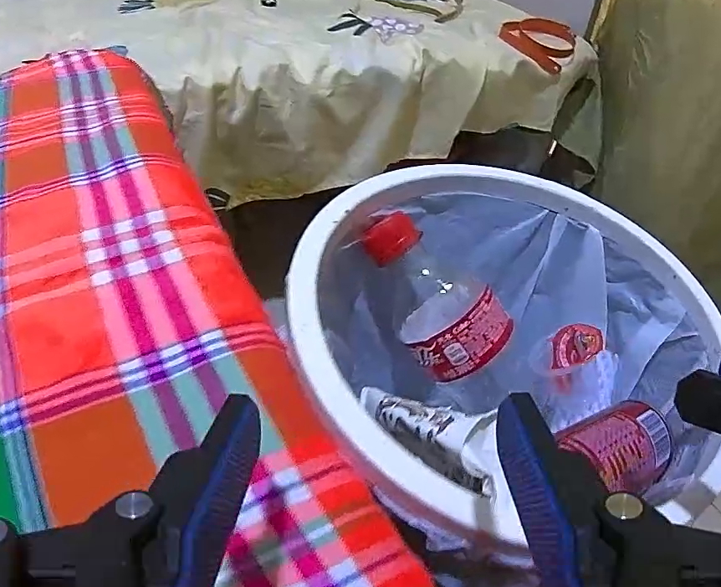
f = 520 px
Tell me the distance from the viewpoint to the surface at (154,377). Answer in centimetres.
17.8 cm.
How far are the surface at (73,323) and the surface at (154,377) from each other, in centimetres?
Roughly 4.5 cm in a straight line.
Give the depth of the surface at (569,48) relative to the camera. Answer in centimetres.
It's roughly 82.7 cm from the lens.
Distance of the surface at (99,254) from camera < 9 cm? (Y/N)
N
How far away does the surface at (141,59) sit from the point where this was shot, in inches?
Depth: 22.0 in.
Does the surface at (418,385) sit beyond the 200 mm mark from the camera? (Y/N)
Y
